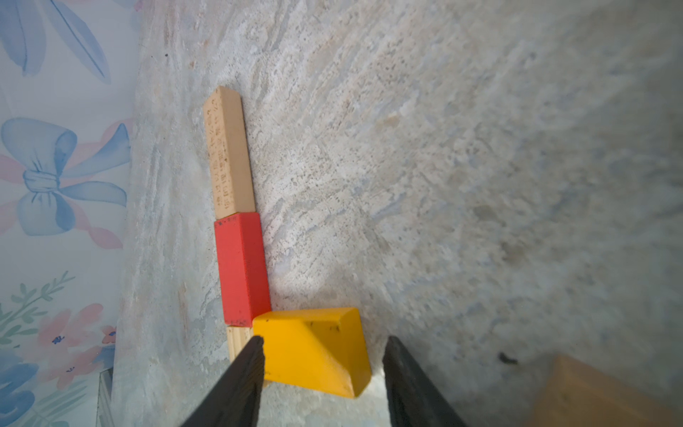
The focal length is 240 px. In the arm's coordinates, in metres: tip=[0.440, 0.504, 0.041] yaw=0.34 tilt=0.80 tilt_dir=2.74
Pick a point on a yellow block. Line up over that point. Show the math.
Yellow block: pixel (313, 347)
Spot straight below the gripper: (330, 347)
Error right in the picture ~ -0.009 m
Error up in the picture ~ -0.002 m
Picture right, in the arm's axes = (cos(yaw), sin(yaw)) = (cos(0.34), sin(0.34)) = (0.943, 0.333)
Picture up, in the arm's axes = (-sin(yaw), cos(yaw)) = (-0.333, 0.943)
Move = error right * picture right + error up * picture up = -0.009 * (0.943, 0.333) + (-0.002) * (-0.333, 0.943) = (-0.008, -0.005) m
Goal = tip + move = (0.440, 0.504) + (-0.008, -0.005) = (0.432, 0.499) m
Distance to move = sqrt((-0.008)**2 + (-0.005)**2) = 0.009 m
Lined up to begin with (within 0.02 m)? 0.009 < 0.02, so yes
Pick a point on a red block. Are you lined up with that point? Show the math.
Red block: pixel (242, 269)
Spot straight below the gripper: (330, 347)
Error right in the picture ~ -0.061 m
Error up in the picture ~ 0.024 m
Picture right, in the arm's axes = (cos(yaw), sin(yaw)) = (cos(0.34), sin(0.34)) = (0.943, 0.333)
Picture up, in the arm's axes = (-sin(yaw), cos(yaw)) = (-0.333, 0.943)
Move = error right * picture right + error up * picture up = -0.061 * (0.943, 0.333) + 0.024 * (-0.333, 0.943) = (-0.066, 0.002) m
Goal = tip + move = (0.440, 0.504) + (-0.066, 0.002) = (0.374, 0.506) m
Distance to move = sqrt((-0.066)**2 + 0.002**2) = 0.066 m
Lined up (within 0.02 m)? 0.066 >= 0.02, so no
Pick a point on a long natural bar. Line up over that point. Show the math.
Long natural bar: pixel (229, 151)
Spot straight below the gripper: (330, 347)
Error right in the picture ~ -0.073 m
Error up in the picture ~ 0.086 m
Picture right, in the arm's axes = (cos(yaw), sin(yaw)) = (cos(0.34), sin(0.34)) = (0.943, 0.333)
Picture up, in the arm's axes = (-sin(yaw), cos(yaw)) = (-0.333, 0.943)
Move = error right * picture right + error up * picture up = -0.073 * (0.943, 0.333) + 0.086 * (-0.333, 0.943) = (-0.097, 0.057) m
Goal = tip + move = (0.440, 0.504) + (-0.097, 0.057) = (0.343, 0.561) m
Distance to move = sqrt((-0.097)**2 + 0.057**2) = 0.113 m
Lined up to begin with (within 0.02 m)? 0.113 >= 0.02, so no
